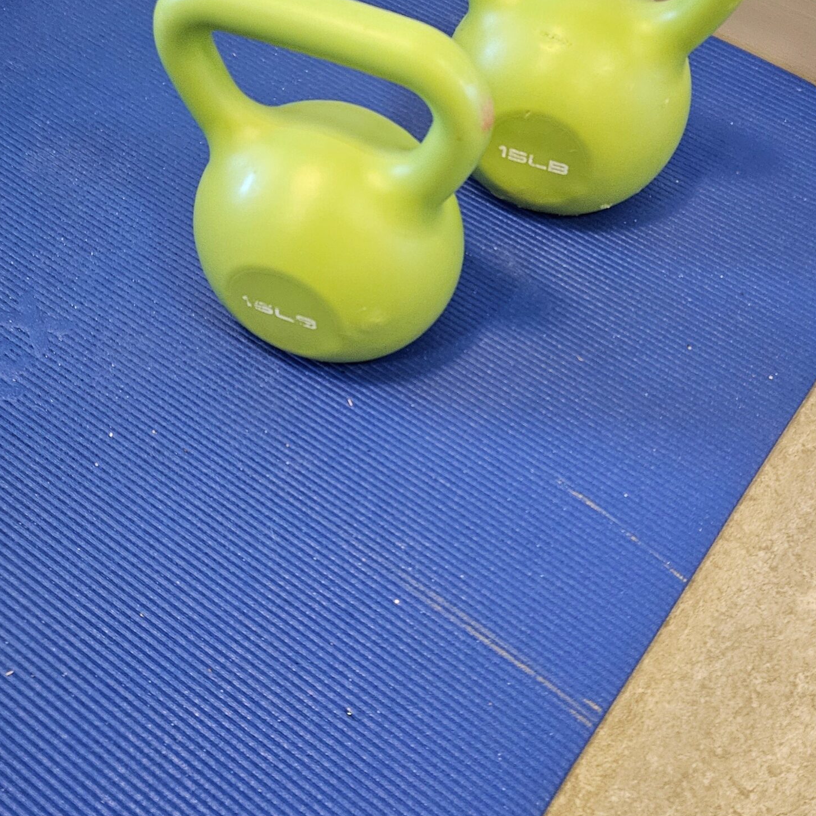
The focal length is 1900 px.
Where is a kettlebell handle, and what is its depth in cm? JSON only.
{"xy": [322, 40], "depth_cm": 93.3}
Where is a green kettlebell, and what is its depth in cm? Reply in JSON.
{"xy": [323, 169], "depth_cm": 99.0}
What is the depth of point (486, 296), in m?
1.126
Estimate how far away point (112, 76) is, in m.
1.229
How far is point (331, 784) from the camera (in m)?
0.944
